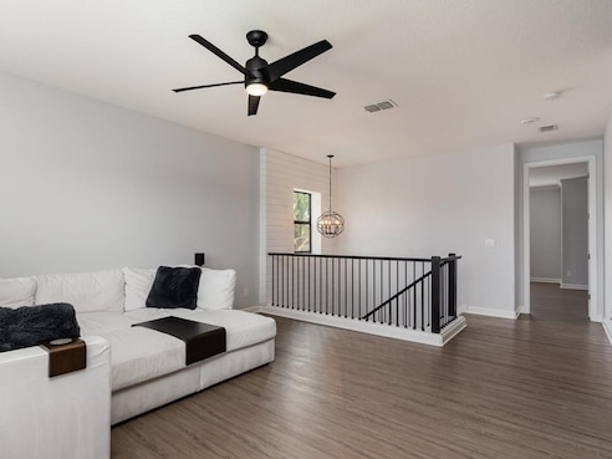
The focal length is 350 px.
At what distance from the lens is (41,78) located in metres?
3.24

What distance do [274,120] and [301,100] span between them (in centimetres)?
75

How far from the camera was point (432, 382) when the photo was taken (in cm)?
315

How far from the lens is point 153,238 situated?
4330mm

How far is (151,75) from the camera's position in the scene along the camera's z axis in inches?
127

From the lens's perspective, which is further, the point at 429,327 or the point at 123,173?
the point at 429,327

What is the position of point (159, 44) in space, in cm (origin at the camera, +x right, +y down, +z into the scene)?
(-116, -146, 271)

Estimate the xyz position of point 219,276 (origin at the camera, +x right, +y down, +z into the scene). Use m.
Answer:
(-0.98, 0.53, 3.80)

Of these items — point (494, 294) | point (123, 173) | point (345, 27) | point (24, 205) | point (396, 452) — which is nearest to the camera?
point (396, 452)

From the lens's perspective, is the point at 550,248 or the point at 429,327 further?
the point at 550,248

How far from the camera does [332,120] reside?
458 cm

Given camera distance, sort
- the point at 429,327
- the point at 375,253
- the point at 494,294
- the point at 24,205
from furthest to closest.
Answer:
1. the point at 375,253
2. the point at 494,294
3. the point at 429,327
4. the point at 24,205

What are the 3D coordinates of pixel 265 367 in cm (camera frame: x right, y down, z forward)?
(-41, 137, 338)

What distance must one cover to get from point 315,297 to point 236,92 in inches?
150

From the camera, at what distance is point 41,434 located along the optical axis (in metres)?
1.47

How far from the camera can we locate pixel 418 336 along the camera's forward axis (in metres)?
4.36

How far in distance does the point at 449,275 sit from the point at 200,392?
12.4ft

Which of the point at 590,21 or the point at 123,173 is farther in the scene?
the point at 123,173

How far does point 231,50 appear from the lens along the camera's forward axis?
9.33ft

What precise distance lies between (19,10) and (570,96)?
504cm

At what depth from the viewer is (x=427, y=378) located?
323cm

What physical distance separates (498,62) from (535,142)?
336cm

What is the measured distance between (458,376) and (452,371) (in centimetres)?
12
